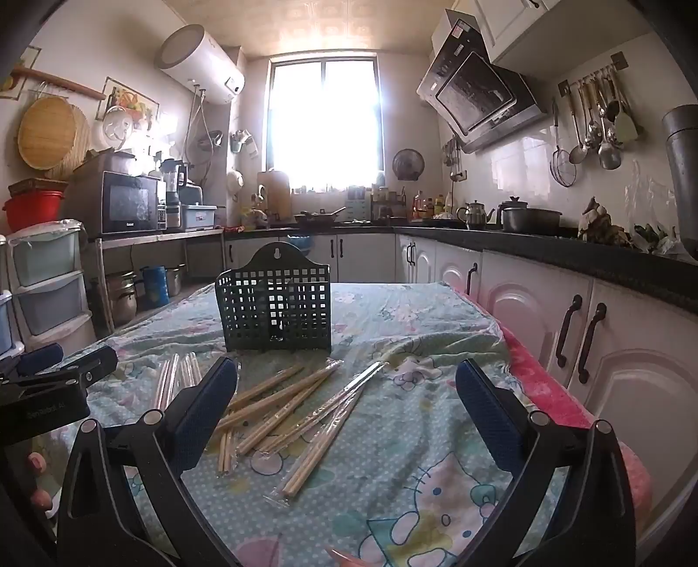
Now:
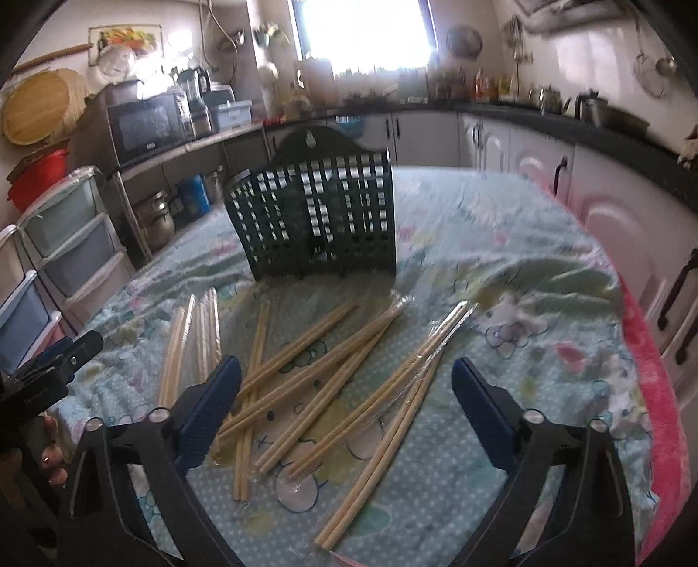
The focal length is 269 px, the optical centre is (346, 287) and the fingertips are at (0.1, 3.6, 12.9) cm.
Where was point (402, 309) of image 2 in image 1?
[336, 367]
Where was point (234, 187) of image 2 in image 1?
[218, 279]
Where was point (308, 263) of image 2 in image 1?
[269, 341]
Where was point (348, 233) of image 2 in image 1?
[299, 321]
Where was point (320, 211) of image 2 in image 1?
[278, 307]
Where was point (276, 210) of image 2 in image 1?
[250, 300]
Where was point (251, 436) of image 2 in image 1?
[232, 434]
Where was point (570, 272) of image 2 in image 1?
[462, 339]
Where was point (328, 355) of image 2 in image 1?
[286, 389]
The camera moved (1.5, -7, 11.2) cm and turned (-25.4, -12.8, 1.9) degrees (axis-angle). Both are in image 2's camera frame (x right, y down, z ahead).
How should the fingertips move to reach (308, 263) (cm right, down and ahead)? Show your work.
Same point in image 1: (269, 341)
Lens distortion: too large to triangulate
Depth ≈ 30.0 cm
Right of the camera = (x − centre x) × depth / focal length = (308 − 346) × 30.0 / 269 = -4.2 cm
Down from the camera = (y − centre y) × depth / focal length = (263 − 287) × 30.0 / 269 = -2.7 cm
Offset = (right, down, depth) − fingertips = (-4.2, -2.7, 30.0) − (0.1, 3.6, 12.9) = (-4.3, -6.3, 17.1) cm
Between the fingers? no
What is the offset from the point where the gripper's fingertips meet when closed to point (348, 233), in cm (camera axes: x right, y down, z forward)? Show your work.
Same point in image 1: (299, 321)
Lens distortion: small
Without the rotation = (299, 321) rotated by (25.4, 12.8, -1.9) degrees = (359, 199)
Shift in y = 199 − 233 = -34 px
Pixels from centre = 199 − 287 = -88 px
Depth = (focal length × move down − pixels from centre × move ahead) / shift = (269 × (-7) − (-88) × 11.2) / (-34) = (-1883 − (-985.6)) / (-34) = -897.4 / (-34) = 26.4 cm
Right of the camera = (x − centre x) × depth / focal length = (348 − 346) × 26.4 / 269 = 0.2 cm
Down from the camera = (y − centre y) × depth / focal length = (233 − 287) × 26.4 / 269 = -5.3 cm
Offset = (right, down, depth) − fingertips = (0.2, -5.3, 26.4) − (0.1, 3.6, 12.9) = (0.1, -8.9, 13.5) cm
Between the fingers? no
